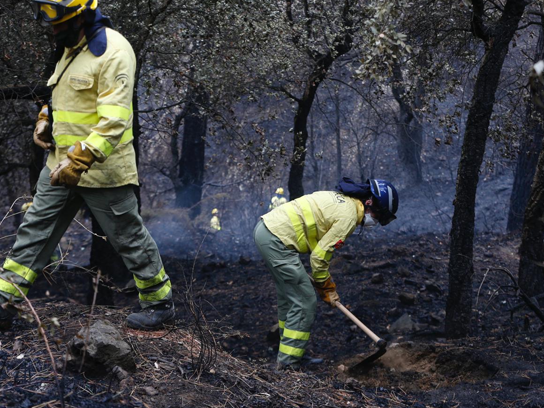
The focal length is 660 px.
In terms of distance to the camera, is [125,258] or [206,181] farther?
[206,181]

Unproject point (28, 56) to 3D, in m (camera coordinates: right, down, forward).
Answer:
(-2.32, -1.40, 6.34)

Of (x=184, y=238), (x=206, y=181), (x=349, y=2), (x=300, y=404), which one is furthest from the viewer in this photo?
(x=206, y=181)

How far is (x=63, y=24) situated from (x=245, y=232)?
399 inches

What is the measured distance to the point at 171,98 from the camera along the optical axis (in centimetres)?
819

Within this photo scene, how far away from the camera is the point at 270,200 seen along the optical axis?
641 inches

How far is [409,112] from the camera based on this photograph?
10.5 meters

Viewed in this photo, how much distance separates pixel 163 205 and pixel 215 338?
1043 cm

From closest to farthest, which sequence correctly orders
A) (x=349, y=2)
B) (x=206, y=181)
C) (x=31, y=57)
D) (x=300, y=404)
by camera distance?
(x=300, y=404), (x=31, y=57), (x=349, y=2), (x=206, y=181)

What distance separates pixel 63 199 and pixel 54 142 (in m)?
0.42

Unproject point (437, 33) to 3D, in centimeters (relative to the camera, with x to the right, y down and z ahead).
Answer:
(184, -190, 743)

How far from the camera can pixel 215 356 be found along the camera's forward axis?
414 cm

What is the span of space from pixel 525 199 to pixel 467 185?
22.6 ft

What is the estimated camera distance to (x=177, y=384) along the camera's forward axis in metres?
3.78

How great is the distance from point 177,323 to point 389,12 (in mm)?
2931

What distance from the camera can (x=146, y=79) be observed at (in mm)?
8457

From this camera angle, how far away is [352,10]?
8560mm

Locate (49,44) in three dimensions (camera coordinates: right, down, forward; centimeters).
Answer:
(-219, -157, 654)

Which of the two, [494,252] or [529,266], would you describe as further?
[494,252]

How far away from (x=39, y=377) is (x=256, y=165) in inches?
211

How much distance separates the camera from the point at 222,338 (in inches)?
266

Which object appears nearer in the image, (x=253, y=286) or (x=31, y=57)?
(x=31, y=57)

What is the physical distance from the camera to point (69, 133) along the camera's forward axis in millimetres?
4150
